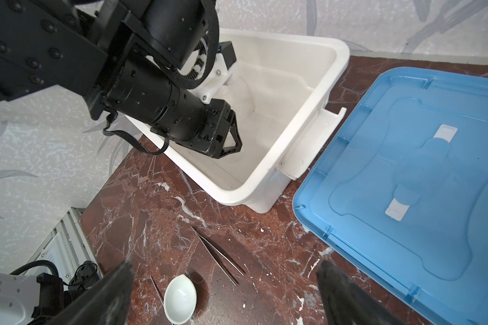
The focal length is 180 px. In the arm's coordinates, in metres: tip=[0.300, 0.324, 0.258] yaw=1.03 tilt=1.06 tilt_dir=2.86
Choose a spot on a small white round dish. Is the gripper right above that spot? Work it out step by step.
Small white round dish: pixel (180, 297)
Going straight down, the gripper lands at: (286, 275)
Offset right in the image ≈ -0.186 m
Offset up in the image ≈ -0.030 m
Image right, in the arm's axes = (cos(yaw), sin(yaw)) = (cos(1.03), sin(1.03)) = (0.515, 0.857)
Image up, in the arm's axes = (-sin(yaw), cos(yaw)) = (-0.857, 0.515)
Move = offset right × image right + offset up × image up = -0.186 × (0.515, 0.857) + (-0.030) × (-0.857, 0.515) = (-0.070, -0.175) m
Goal = tip + move = (0.300, 0.324) + (-0.070, -0.175) = (0.230, 0.149) m
Distance to move = √((-0.070)² + (-0.175)²) = 0.188 m
Lined up (within 0.02 m)? 0.188 ≥ 0.02, so no
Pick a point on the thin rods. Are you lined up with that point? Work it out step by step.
Thin rods: pixel (221, 252)
Going straight down, the gripper lands at: (286, 275)
Offset right in the image ≈ -0.111 m
Offset up in the image ≈ 0.037 m
Image right, in the arm's axes = (cos(yaw), sin(yaw)) = (cos(1.03), sin(1.03)) = (0.515, 0.857)
Image up, in the arm's axes = (-sin(yaw), cos(yaw)) = (-0.857, 0.515)
Move = offset right × image right + offset up × image up = -0.111 × (0.515, 0.857) + 0.037 × (-0.857, 0.515) = (-0.089, -0.076) m
Goal = tip + move = (0.300, 0.324) + (-0.089, -0.076) = (0.211, 0.248) m
Distance to move = √((-0.089)² + (-0.076)²) = 0.117 m
Lined up (within 0.02 m)? 0.117 ≥ 0.02, so no
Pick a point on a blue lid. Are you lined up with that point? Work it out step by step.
Blue lid: pixel (405, 183)
Going straight down, the gripper lands at: (286, 275)
Offset right in the image ≈ 0.194 m
Offset up in the image ≈ 0.110 m
Image right, in the arm's axes = (cos(yaw), sin(yaw)) = (cos(1.03), sin(1.03)) = (0.515, 0.857)
Image up, in the arm's axes = (-sin(yaw), cos(yaw)) = (-0.857, 0.515)
Move = offset right × image right + offset up × image up = 0.194 × (0.515, 0.857) + 0.110 × (-0.857, 0.515) = (0.006, 0.223) m
Goal = tip + move = (0.300, 0.324) + (0.006, 0.223) = (0.306, 0.547) m
Distance to move = √(0.006² + 0.223²) = 0.223 m
Lined up (within 0.02 m)? 0.223 ≥ 0.02, so no
